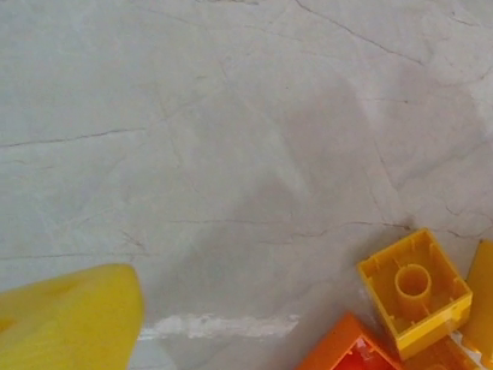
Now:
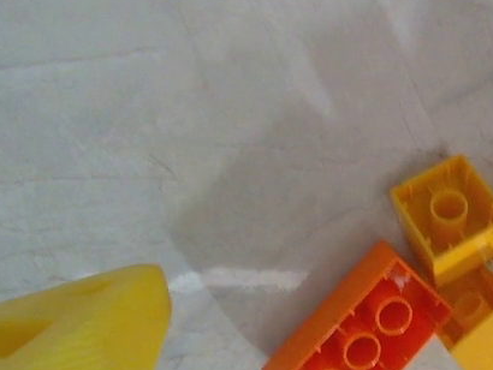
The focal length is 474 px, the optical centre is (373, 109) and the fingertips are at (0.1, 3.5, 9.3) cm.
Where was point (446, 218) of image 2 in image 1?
[410, 293]
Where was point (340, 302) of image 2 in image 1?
out of view
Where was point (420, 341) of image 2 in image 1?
out of view
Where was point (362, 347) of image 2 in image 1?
out of view
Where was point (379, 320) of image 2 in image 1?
out of view
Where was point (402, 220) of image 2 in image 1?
[368, 293]
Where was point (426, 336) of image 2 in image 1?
out of view
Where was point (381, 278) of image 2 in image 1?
[347, 352]
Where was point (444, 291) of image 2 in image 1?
[408, 364]
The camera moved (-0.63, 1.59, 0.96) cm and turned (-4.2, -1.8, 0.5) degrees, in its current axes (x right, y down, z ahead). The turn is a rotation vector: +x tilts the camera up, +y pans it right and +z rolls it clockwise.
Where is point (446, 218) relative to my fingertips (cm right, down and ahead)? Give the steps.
In image 1: (410, 293)
Lens distortion: small
With the camera's turn undone = (410, 293) rotated by (4.2, 1.8, -0.5) degrees = (425, 254)
Parallax in y = 254 − 218 = 36 px
Pixels from centre = 254 − 109 = 145 px
Depth = (focal length × move down − pixels from centre × move ahead) / parallax = (474 × 1.59 − 145 × 0.96) / 36 = (753.66 − 139.2) / 36 = 614.46 / 36 = 17.1 cm
Right of the camera = (x − centre x) × depth / focal length = (446 − 373) × 17.1 / 474 = 2.6 cm
Down from the camera = (y − centre y) × depth / focal length = (218 − 109) × 17.1 / 474 = 3.9 cm
Offset = (right, down, depth) − fingertips = (2.6, 3.9, 17.1) − (0.1, 3.5, 9.3) = (2.5, 0.4, 7.8) cm
Would closing now pinch that exact spot? no
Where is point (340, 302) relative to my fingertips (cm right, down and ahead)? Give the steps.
In image 1: out of view, so can't triangulate
Estimated depth ≈ 16.5 cm
Right of the camera = (x − centre x) × depth / focal length = (340 − 373) × 16.5 / 474 = -1.1 cm
Down from the camera = (y − centre y) × depth / focal length = (302 − 109) × 16.5 / 474 = 6.7 cm
Offset = (right, down, depth) − fingertips = (-1.1, 6.7, 16.5) − (0.1, 3.5, 9.3) = (-1.2, 3.2, 7.2) cm
Would closing now pinch that exact spot? no
